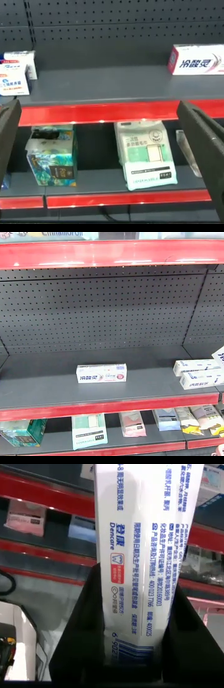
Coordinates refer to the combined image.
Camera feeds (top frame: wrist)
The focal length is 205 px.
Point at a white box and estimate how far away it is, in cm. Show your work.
Pixel: (215, 58)
Opposite edges: (216, 44), (217, 74)
Size in the image = √((217 − 216)² + (74 − 44)²) = 30 px
Real size ≈ 6.4 cm
Distance from the camera = focal length × real size ÷ size in the image = 205 × 6.4 ÷ 30 = 43.7 cm
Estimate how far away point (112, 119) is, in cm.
41.1
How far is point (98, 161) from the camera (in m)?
0.78
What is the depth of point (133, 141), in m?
0.72
